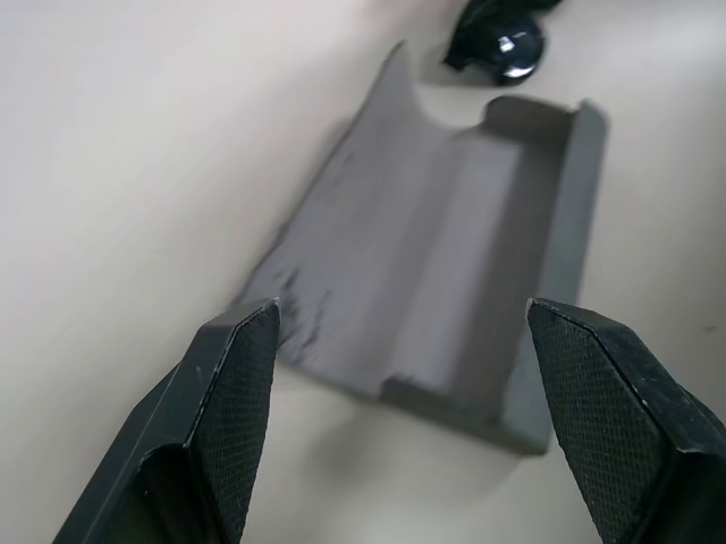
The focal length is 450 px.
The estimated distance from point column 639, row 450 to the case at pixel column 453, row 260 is 13.1 cm.
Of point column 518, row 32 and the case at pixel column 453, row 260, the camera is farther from point column 518, row 32.
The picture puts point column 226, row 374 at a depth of 6.9 cm.
